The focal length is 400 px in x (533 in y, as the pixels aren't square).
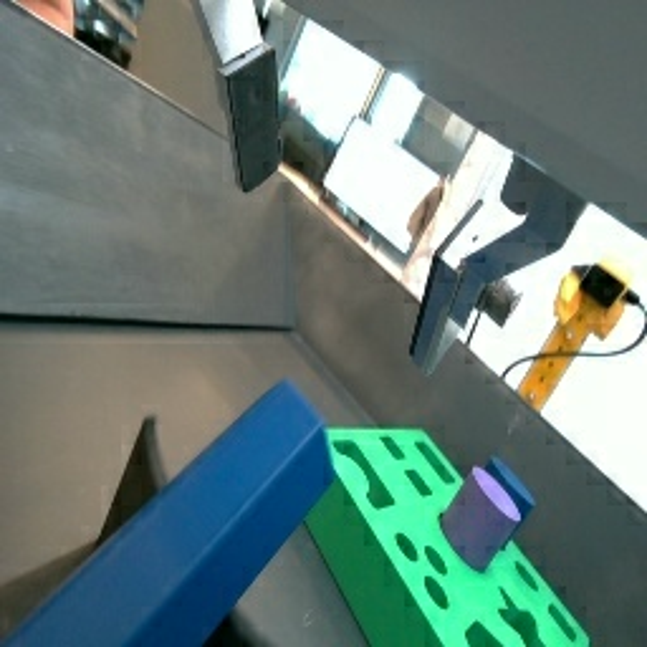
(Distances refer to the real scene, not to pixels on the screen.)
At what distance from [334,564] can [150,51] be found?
1.50 m

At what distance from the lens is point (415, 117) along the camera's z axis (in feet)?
7.17

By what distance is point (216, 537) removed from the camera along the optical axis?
15.0 cm

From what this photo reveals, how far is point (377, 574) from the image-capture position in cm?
29.4

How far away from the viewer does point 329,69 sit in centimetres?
270.9

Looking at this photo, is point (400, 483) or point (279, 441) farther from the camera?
point (400, 483)

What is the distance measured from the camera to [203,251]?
492 millimetres

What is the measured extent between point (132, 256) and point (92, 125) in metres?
0.10

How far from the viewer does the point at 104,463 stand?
0.877ft

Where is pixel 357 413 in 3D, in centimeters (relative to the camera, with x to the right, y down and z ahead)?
(6.0, 9.8, 57.6)

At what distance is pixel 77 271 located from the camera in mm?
349

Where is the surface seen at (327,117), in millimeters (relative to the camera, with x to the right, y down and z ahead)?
(76, -1067, 2715)

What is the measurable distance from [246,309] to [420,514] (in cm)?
30.7

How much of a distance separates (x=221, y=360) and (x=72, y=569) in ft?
0.85

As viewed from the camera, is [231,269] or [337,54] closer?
[231,269]

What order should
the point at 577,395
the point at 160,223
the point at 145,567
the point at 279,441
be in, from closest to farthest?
the point at 145,567
the point at 279,441
the point at 160,223
the point at 577,395

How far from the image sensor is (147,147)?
1.438ft

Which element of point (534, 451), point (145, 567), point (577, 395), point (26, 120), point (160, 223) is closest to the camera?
point (145, 567)

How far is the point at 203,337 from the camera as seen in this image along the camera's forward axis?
0.47 meters

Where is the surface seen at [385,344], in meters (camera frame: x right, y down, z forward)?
(0.104, 0.024, 0.594)

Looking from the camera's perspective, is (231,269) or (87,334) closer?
(87,334)

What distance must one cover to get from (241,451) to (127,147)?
0.35 m

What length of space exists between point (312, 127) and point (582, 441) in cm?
227.1
